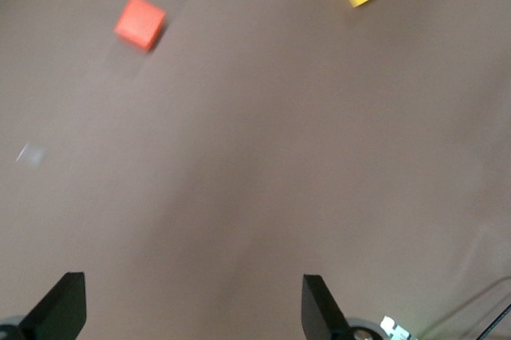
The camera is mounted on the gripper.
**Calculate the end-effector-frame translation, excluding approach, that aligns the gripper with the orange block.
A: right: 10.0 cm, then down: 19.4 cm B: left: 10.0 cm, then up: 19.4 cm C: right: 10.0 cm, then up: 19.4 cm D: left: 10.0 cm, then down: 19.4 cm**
B: left: 10.0 cm, then up: 19.4 cm

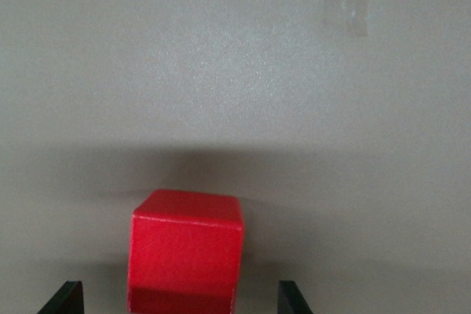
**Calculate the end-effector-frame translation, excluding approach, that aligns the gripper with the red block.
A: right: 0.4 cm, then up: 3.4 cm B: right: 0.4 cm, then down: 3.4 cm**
A: right: 0.4 cm, then up: 3.4 cm

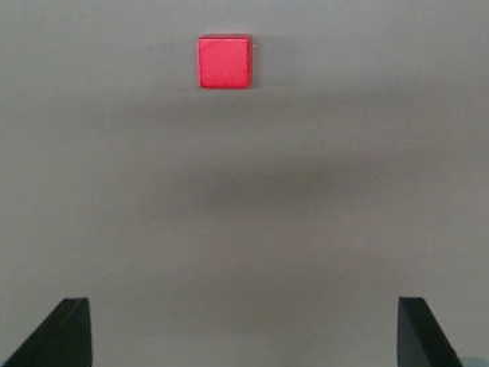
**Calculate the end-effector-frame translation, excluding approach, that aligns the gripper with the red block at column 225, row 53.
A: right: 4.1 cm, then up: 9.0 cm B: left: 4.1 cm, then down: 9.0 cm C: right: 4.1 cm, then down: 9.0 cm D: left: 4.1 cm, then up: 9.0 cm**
D: left: 4.1 cm, then up: 9.0 cm

